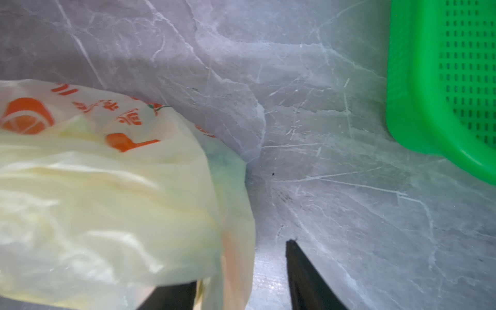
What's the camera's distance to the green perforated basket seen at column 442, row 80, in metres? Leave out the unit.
0.101
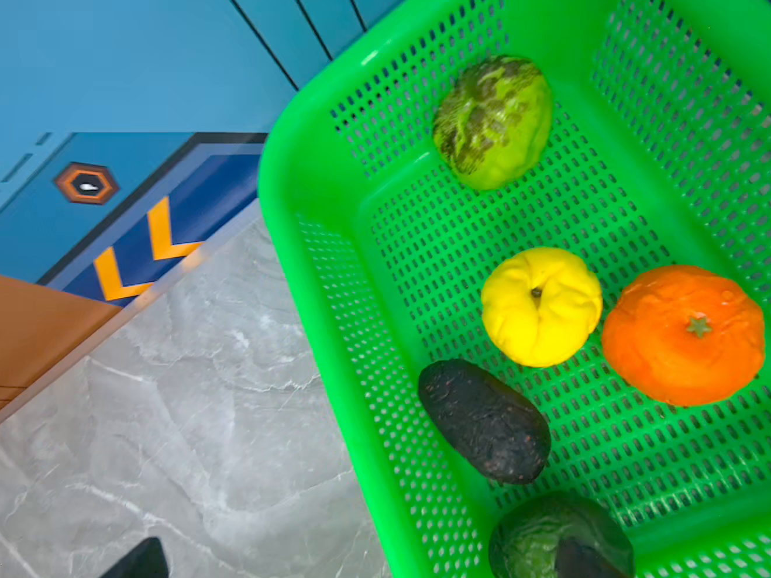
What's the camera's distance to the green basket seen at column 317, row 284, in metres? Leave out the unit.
0.253
